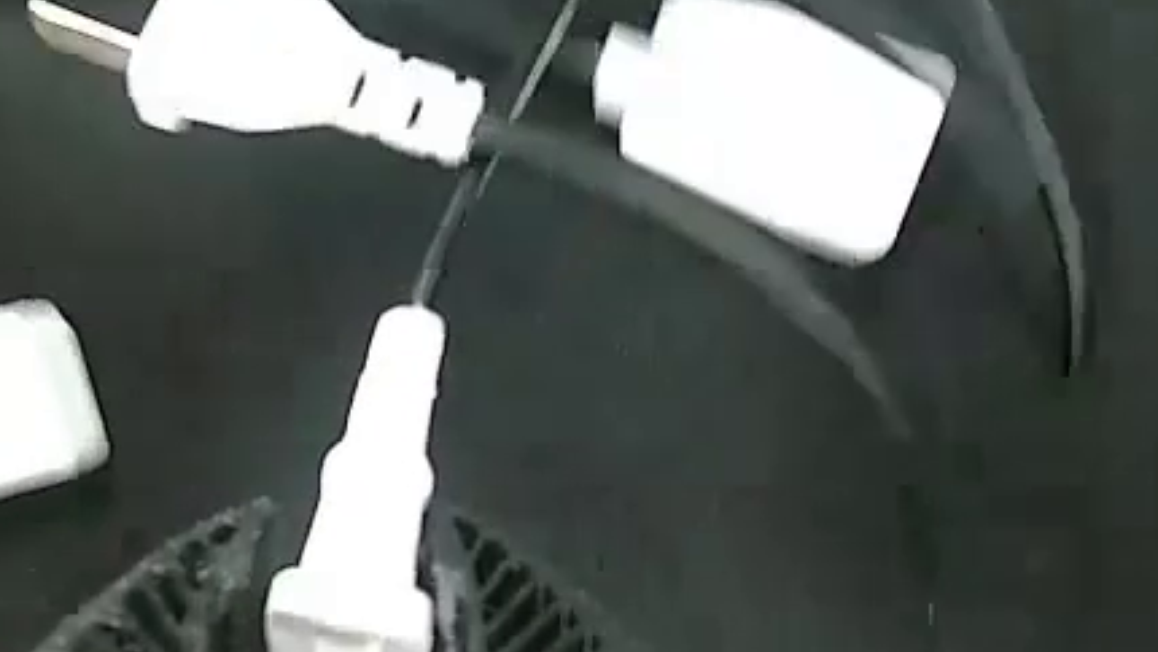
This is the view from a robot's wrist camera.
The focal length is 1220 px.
1. For someone standing in front of the camera and facing it, is the white outlet block near [779, 117] to their left or right?
left
2. If the left and right halves of the photo were swapped, would the white outlet block near [779, 117] end up in the left half?
yes
